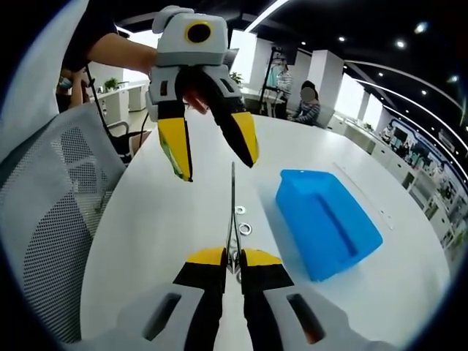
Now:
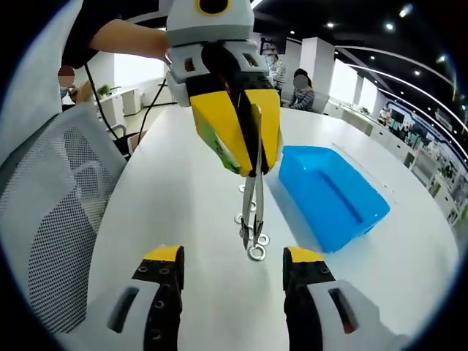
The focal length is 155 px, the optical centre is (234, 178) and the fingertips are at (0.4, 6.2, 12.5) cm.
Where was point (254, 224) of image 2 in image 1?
[238, 249]
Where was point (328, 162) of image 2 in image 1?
[326, 186]
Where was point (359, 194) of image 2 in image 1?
[354, 222]
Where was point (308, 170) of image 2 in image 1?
[306, 193]
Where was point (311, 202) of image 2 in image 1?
[304, 230]
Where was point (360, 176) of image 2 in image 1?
[356, 203]
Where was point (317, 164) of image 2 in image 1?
[315, 188]
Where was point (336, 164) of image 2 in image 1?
[334, 189]
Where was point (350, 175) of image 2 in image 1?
[347, 201]
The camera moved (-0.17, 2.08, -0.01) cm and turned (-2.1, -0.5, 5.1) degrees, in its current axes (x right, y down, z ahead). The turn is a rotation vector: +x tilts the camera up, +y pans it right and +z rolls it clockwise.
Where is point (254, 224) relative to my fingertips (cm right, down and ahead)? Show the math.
Same point in image 1: (238, 249)
Lens distortion: too large to triangulate
Estimated depth ≈ 10.3 cm
Right of the camera = (x - centre x) × depth / focal length = (254 - 234) × 10.3 / 155 = 1.3 cm
Down from the camera = (y - centre y) × depth / focal length = (224 - 178) × 10.3 / 155 = 3.1 cm
From the fingertips = (right, down, depth) - fingertips = (1.3, 3.1, 10.3) - (0.4, 6.2, 12.5) = (0.9, -3.1, -2.2) cm
Between the fingers? no
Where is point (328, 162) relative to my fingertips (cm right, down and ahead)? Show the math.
Same point in image 1: (326, 186)
Lens distortion: too large to triangulate
Estimated depth ≈ 25.6 cm
Right of the camera ≈ 18.0 cm
Down from the camera ≈ -3.0 cm
From the fingertips = (right, down, depth) - fingertips = (18.0, -3.0, 25.6) - (0.4, 6.2, 12.5) = (17.6, -9.2, 13.1) cm
Between the fingers? no
